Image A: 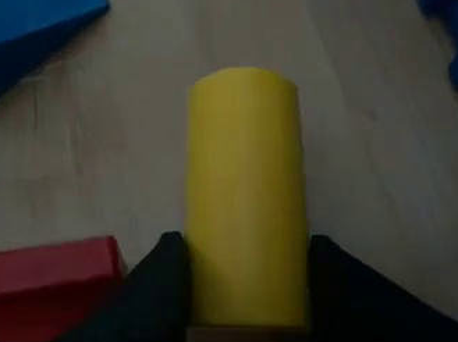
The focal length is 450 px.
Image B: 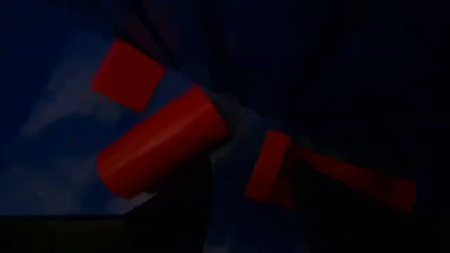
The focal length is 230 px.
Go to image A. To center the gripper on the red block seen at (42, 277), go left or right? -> left
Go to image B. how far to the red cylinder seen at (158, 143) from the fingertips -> 45 millimetres
